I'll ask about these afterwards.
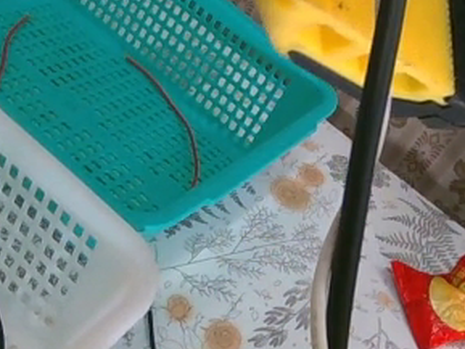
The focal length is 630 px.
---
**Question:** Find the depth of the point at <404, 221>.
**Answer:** About 24.6 inches.

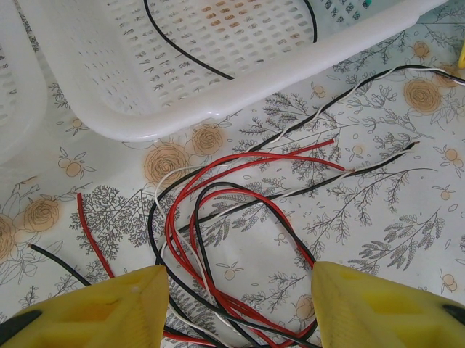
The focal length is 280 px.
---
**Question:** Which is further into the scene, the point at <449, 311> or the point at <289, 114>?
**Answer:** The point at <289, 114>.

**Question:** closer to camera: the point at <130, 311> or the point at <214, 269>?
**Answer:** The point at <130, 311>.

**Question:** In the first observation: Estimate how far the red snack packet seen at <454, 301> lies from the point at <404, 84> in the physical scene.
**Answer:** About 17.5 inches.

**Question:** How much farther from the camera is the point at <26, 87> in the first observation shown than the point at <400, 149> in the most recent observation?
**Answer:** 11.7 inches.

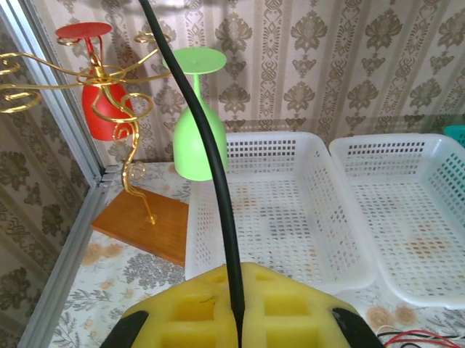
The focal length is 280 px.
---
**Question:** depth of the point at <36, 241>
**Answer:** About 20.3 inches.

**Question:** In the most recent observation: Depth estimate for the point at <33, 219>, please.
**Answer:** About 20.0 inches.

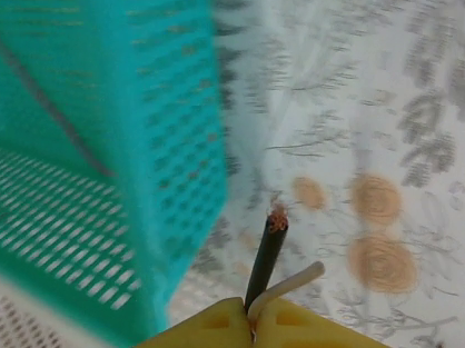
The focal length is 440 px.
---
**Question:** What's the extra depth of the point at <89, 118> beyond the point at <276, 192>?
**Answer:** About 3.0 inches.

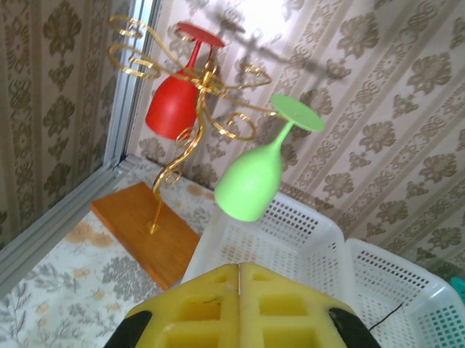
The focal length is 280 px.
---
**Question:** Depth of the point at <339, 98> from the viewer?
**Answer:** About 21.1 inches.

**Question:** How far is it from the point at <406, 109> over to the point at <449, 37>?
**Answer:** About 4.9 inches.

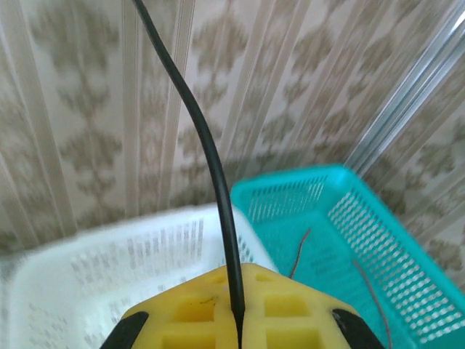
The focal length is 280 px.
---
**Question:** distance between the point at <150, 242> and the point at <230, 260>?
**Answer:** About 12.7 inches.

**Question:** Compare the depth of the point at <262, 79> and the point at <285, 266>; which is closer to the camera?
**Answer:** The point at <262, 79>.

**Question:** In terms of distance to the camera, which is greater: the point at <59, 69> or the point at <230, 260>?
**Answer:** The point at <59, 69>.

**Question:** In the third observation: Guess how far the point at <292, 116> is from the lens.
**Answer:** About 25.7 inches.

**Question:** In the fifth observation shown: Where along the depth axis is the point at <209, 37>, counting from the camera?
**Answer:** About 16.5 inches.

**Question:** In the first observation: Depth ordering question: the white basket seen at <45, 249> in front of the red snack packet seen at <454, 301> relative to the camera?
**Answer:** Yes.

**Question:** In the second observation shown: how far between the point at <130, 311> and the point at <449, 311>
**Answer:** About 2.8 inches.

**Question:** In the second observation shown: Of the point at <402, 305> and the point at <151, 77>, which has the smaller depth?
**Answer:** The point at <402, 305>.

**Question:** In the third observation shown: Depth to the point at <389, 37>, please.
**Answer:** About 21.2 inches.

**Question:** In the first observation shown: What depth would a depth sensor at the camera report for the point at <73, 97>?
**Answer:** About 22.5 inches.

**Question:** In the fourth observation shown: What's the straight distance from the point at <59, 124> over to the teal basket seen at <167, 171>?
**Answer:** About 8.5 inches.

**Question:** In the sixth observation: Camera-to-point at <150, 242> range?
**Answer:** About 14.2 inches.

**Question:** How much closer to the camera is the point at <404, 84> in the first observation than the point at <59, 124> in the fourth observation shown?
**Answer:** 9.1 inches.

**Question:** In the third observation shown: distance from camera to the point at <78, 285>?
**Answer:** About 18.9 inches.

